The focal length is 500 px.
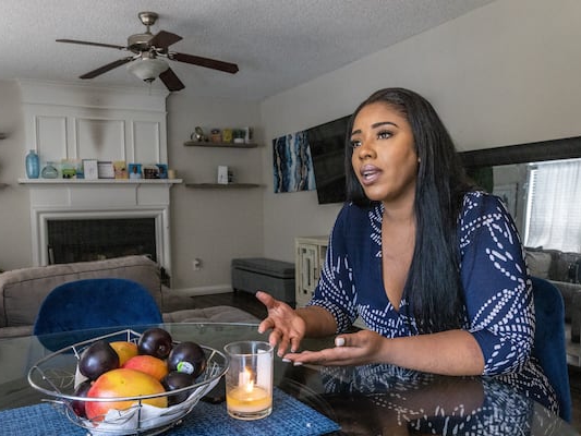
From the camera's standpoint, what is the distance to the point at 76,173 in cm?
553

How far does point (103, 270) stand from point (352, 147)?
140 centimetres

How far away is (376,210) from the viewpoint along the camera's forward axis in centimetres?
144

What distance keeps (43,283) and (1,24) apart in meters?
2.48

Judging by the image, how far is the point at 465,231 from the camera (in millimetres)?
1160

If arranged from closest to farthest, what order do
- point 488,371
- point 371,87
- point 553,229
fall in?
point 488,371 → point 553,229 → point 371,87

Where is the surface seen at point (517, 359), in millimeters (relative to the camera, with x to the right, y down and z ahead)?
(467, 291, 1030)

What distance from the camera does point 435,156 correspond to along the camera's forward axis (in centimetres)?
120

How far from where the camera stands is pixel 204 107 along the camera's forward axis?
6.24 m

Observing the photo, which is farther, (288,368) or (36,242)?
(36,242)

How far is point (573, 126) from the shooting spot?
9.47ft

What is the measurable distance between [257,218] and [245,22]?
10.7ft

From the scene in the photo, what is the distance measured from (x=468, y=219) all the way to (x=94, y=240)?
5.27 m

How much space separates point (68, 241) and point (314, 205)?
2760 mm

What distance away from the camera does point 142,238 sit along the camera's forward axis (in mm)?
5920

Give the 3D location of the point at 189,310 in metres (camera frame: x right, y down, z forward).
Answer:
(-0.53, 0.49, 2.65)

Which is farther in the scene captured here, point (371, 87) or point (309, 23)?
point (371, 87)

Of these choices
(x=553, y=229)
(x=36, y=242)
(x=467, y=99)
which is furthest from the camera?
(x=36, y=242)

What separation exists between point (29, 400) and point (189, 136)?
5.38 metres

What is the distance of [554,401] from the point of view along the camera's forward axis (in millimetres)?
1160

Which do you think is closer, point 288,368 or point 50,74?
point 288,368

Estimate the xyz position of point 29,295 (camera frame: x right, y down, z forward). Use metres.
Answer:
(-1.10, 0.33, 2.13)

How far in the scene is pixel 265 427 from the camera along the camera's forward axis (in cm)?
84
